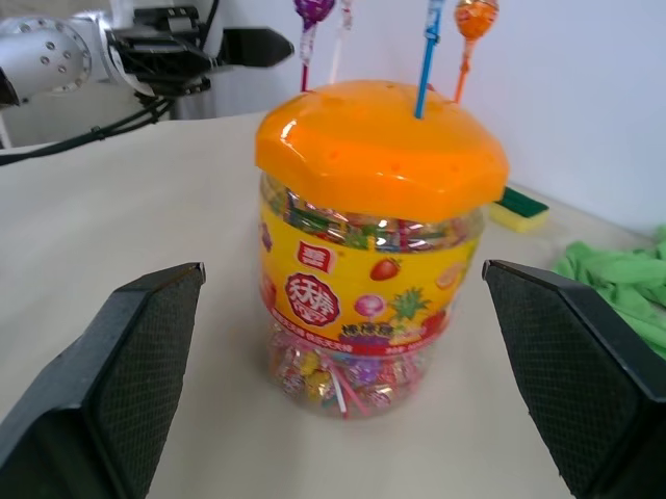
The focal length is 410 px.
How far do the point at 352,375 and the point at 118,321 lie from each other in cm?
21.8

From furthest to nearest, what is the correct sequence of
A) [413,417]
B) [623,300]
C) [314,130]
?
[623,300] > [413,417] > [314,130]

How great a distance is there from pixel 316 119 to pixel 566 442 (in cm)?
17.6

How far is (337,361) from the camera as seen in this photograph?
0.259 meters

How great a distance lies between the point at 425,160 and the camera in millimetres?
187

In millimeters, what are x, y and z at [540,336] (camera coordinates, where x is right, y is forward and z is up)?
(41, 77, -17)

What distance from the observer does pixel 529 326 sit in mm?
82

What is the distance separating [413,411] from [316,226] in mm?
178

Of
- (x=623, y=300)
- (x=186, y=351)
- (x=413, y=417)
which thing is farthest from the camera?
(x=623, y=300)

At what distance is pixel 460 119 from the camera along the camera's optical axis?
211 mm

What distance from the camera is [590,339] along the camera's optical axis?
0.064 metres

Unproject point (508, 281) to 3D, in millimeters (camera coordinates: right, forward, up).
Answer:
(41, 92, -7)

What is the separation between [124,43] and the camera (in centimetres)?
29.9

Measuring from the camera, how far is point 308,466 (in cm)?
26.4

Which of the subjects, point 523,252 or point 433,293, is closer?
point 433,293

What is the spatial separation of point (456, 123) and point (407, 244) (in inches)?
2.64

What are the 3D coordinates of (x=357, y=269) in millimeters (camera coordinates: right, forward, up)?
(16, 213, -11)

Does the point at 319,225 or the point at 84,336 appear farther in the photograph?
the point at 319,225

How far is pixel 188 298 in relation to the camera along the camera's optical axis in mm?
90

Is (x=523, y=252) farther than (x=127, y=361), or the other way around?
(x=523, y=252)

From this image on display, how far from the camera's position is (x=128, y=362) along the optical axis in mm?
63

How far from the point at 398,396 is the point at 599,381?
0.248 m

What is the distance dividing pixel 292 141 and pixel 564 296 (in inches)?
6.11
